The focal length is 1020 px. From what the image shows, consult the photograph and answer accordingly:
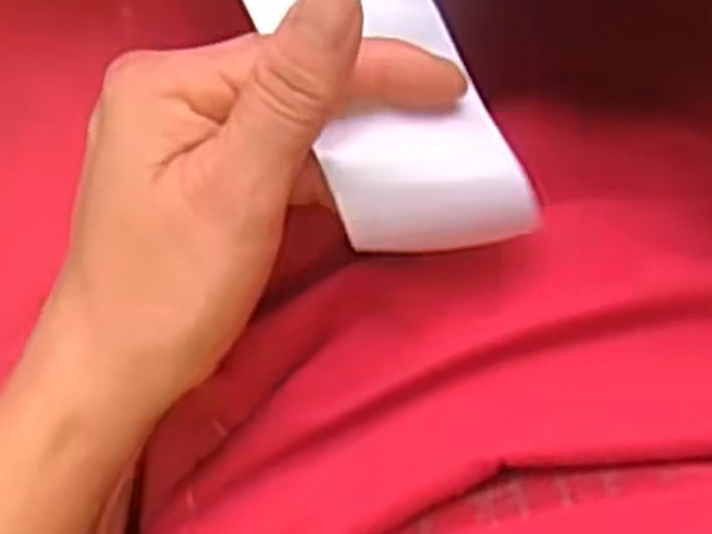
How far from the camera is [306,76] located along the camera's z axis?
24.7 cm

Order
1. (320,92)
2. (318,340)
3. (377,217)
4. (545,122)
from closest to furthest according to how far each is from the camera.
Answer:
(320,92) → (377,217) → (318,340) → (545,122)

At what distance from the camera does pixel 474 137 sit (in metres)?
0.286

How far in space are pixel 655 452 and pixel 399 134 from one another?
0.361ft

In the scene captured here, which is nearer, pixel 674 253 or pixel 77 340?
pixel 77 340

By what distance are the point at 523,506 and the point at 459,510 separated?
0.053 ft

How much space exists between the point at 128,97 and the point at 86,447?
8.7 cm

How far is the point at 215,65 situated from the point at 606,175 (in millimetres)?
131

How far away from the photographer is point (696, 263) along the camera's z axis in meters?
0.288

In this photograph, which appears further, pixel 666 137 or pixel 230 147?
pixel 666 137

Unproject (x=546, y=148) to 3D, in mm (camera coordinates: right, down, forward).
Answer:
(63, -39, 333)

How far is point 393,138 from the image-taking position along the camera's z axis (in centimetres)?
28.3

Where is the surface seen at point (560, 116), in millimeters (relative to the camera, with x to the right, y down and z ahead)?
(72, -53, 354)

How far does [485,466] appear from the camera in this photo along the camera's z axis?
0.800 ft

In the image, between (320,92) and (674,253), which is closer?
(320,92)

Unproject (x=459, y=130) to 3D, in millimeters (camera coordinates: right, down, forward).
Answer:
(29, -39, 287)

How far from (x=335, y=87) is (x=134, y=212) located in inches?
2.22

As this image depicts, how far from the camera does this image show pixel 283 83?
0.810ft

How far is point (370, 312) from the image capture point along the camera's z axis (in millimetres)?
309

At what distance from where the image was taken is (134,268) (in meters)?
0.253

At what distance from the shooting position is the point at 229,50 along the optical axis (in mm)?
267

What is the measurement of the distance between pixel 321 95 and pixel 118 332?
0.245ft

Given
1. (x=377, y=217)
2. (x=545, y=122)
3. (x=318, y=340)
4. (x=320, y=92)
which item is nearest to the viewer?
(x=320, y=92)
